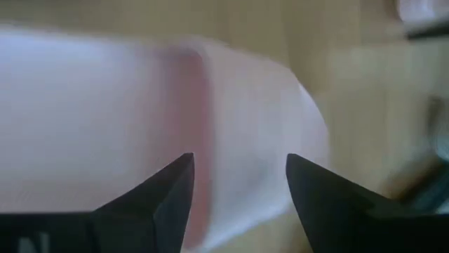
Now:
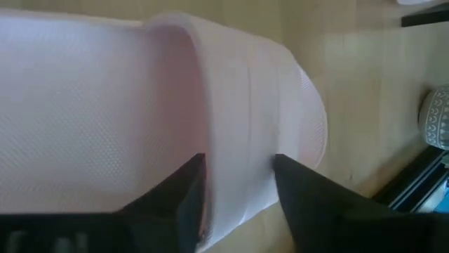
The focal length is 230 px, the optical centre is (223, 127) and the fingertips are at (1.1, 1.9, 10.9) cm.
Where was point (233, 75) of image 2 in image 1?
[237, 95]
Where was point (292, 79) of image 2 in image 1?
[292, 96]
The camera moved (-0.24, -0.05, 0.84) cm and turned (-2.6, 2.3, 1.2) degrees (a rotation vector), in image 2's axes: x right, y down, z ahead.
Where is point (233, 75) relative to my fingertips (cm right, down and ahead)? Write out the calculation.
Same point in image 1: (237, 95)
Lens distortion: small
Corrected for the turn = (237, 95) rotated by (2.6, -2.3, -1.2) degrees = (227, 84)
Parallax in y = 84 - 75 = 9 px, too small to triangulate
Depth by eye ~ 9.2 cm
Right of the camera = (x - centre x) * depth / focal length = (233 - 223) * 9.2 / 230 = 0.4 cm
Down from the camera = (y - centre y) * depth / focal length = (75 - 127) * 9.2 / 230 = -2.1 cm
From the fingertips = (right, down, depth) - fingertips = (0.4, -2.1, 9.2) - (1.1, 1.9, 10.9) = (-0.7, -4.0, -1.7) cm
Is that point where the fingertips would close? no
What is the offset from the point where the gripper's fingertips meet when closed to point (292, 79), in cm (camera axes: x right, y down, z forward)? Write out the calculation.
Same point in image 1: (292, 96)
Lens distortion: small
Corrected for the turn = (292, 96) rotated by (2.6, -2.3, -1.2) degrees = (282, 84)
Parallax in x = 282 - 292 = -10 px
Pixels from centre = 282 - 223 = 59 px
Depth = (focal length * move right - pixels from centre * move ahead) / parallax = (230 * (-0.24) - 59 * 0.84) / (-10) = (-55.2 - 49.56) / (-10) = -104.76 / (-10) = 10.5 cm
Right of the camera = (x - centre x) * depth / focal length = (292 - 223) * 10.5 / 230 = 3.1 cm
Down from the camera = (y - centre y) * depth / focal length = (79 - 127) * 10.5 / 230 = -2.2 cm
From the fingertips = (right, down, depth) - fingertips = (3.1, -2.2, 10.5) - (1.1, 1.9, 10.9) = (2.0, -4.1, -0.4) cm
Is that point where the fingertips would close? no
